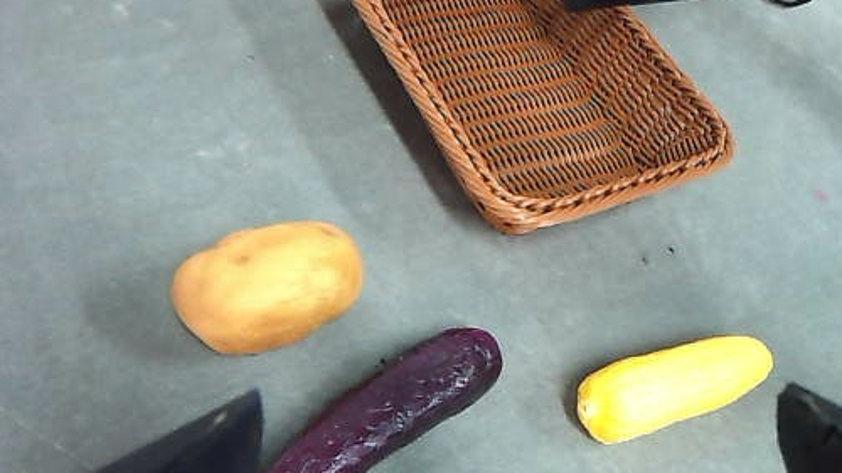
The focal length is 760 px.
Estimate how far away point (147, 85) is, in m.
0.473
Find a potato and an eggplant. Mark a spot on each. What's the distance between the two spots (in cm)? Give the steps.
Potato: pixel (265, 286), depth ≈ 36.0 cm
Eggplant: pixel (452, 367), depth ≈ 38.0 cm
Offset in the image plane ≈ 9.5 cm
Depth offset = 38.0 − 36.0 = 2.0 cm
Distance = √(offset in the image plane² + depth offset²) = √(9.5² + 2.0²) = 9.7 cm
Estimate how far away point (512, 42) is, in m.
0.594
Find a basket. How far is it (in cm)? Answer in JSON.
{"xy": [561, 115], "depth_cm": 56.1}
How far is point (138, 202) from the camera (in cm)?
42.5
